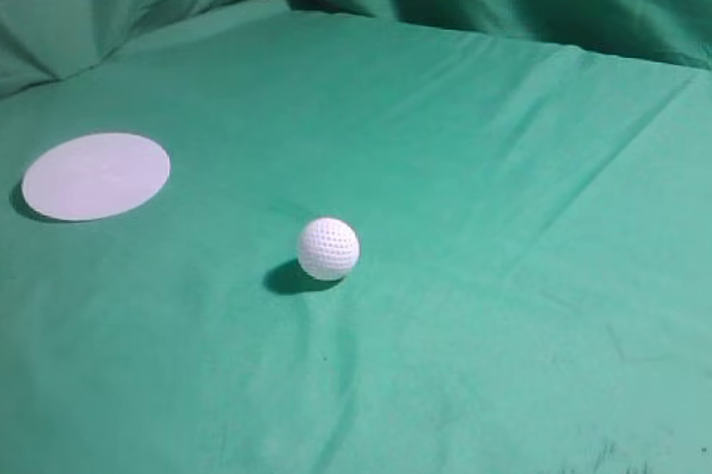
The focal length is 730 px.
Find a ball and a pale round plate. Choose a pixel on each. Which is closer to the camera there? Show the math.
Ball: at (326, 242), depth ~ 45.4 cm
Pale round plate: at (98, 176), depth ~ 63.1 cm
Depths: 45.4 < 63.1
Closer to the camera: ball
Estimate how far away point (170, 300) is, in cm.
48.7
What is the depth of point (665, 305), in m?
0.426
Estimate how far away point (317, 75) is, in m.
0.761
